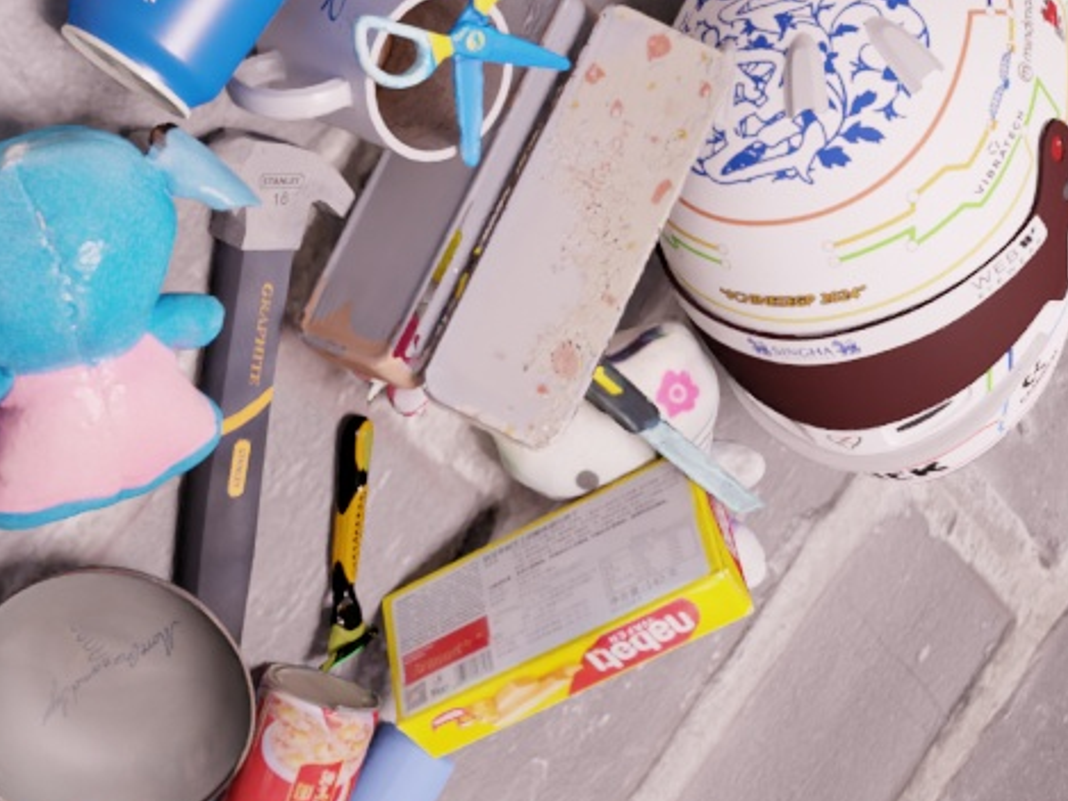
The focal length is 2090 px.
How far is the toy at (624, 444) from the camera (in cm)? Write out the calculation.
Edge pixels: (490, 435), (766, 555)
Physical size across the line of sight ~ 17.1 cm
Size in the image = sqrt((766 - 490)**2 + (555 - 435)**2) = 301 px
Depth = focal length * physical size / size in the image = 2090 * 17.1 / 301 = 118.7 cm
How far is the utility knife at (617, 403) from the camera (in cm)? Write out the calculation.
Edge pixels: (496, 460), (764, 460)
Physical size across the line of sight ~ 14.1 cm
Size in the image = 764 - 496 = 268 px
Depth = focal length * physical size / size in the image = 2090 * 14.1 / 268 = 110.0 cm
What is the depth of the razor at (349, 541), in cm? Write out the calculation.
Edge pixels: (357, 413), (344, 661)
Physical size across the line of sight ~ 13.5 cm
Size in the image = sqrt((357 - 344)**2 + (661 - 413)**2) = 248 px
Depth = focal length * physical size / size in the image = 2090 * 13.5 / 248 = 113.8 cm
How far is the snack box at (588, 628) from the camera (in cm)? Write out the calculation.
Edge pixels: (386, 687), (729, 527)
Physical size across the line of sight ~ 20.4 cm
Size in the image = sqrt((729 - 386)**2 + (687 - 527)**2) = 378 px
Depth = focal length * physical size / size in the image = 2090 * 20.4 / 378 = 112.8 cm
